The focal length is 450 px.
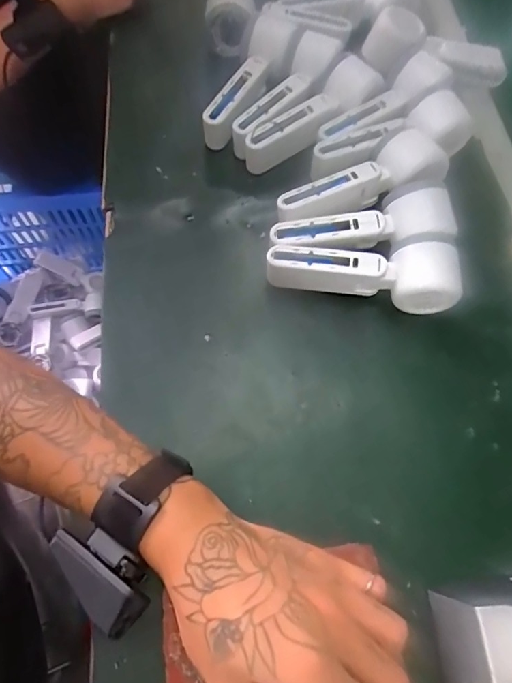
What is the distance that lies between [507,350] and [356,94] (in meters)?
0.29

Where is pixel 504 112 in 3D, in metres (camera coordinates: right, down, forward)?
(0.536, -0.494, 0.967)

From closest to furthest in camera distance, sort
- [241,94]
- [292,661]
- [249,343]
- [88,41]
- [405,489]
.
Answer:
[292,661]
[405,489]
[249,343]
[241,94]
[88,41]

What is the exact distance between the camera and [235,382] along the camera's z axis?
0.39 metres

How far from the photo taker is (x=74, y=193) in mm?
780

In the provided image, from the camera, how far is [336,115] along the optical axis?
0.44 m

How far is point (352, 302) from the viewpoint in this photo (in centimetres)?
41.4

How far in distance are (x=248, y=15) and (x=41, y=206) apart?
19.88 inches

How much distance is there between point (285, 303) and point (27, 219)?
0.63 metres

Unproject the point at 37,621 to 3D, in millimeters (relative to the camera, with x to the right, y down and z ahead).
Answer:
(-201, 258, 419)

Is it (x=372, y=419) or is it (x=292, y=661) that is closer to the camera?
(x=292, y=661)

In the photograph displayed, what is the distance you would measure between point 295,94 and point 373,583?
43.1 cm

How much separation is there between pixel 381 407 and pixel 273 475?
108mm

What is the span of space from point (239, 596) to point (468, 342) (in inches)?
11.36

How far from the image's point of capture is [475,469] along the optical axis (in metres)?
0.36

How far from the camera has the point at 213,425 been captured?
0.37 metres

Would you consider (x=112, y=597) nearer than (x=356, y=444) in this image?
Yes

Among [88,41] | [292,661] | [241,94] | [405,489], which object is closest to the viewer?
[292,661]

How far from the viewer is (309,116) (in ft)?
1.44

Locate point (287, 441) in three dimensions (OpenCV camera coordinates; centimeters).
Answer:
(2.6, 8.2, 37.1)

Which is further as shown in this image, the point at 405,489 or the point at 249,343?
the point at 249,343

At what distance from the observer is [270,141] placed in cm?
43.0

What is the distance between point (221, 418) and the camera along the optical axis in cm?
37.7
